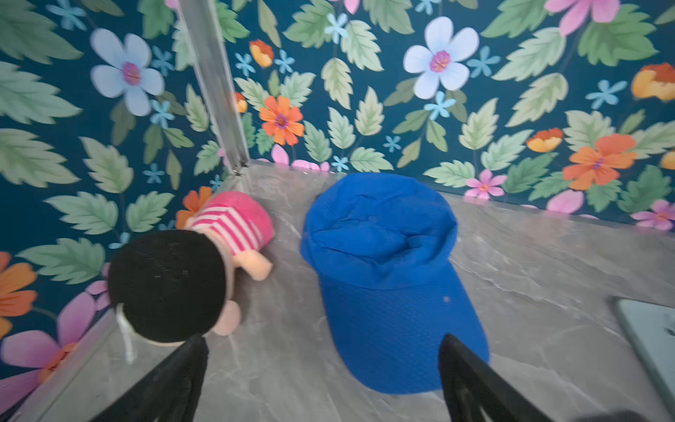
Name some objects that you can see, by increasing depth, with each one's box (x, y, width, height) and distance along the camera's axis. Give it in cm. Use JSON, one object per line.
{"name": "plush doll", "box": [108, 192, 166, 160], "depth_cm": 20.0}
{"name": "blue baseball cap", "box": [301, 173, 188, 221], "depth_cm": 29.5}

